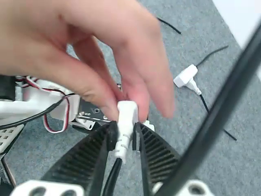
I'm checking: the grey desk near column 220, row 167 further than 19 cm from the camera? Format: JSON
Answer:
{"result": true}
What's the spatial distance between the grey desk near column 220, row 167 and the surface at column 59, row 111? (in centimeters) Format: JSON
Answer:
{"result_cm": 32.1}
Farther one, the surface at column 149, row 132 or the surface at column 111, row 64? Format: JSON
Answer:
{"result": "surface at column 111, row 64"}
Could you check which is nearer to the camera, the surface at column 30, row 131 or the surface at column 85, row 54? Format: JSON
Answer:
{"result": "surface at column 85, row 54"}
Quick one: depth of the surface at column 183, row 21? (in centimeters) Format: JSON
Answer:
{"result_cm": 42.6}
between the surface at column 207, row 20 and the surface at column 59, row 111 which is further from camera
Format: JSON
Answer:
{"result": "surface at column 207, row 20"}
